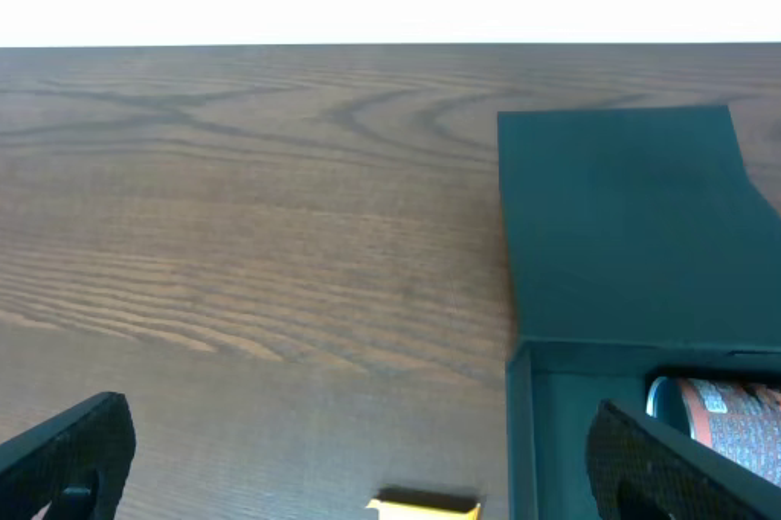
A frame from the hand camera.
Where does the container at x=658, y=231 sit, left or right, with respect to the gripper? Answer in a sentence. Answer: Relative to my fingers, the container at x=658, y=231 is on my right.
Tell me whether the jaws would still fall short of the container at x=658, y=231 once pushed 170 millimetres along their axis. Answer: Yep.
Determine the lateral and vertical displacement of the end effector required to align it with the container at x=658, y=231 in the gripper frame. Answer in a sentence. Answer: The in-plane displacement from the gripper axis to the container at x=658, y=231 amounts to 225 millimetres to the right and 79 millimetres down.
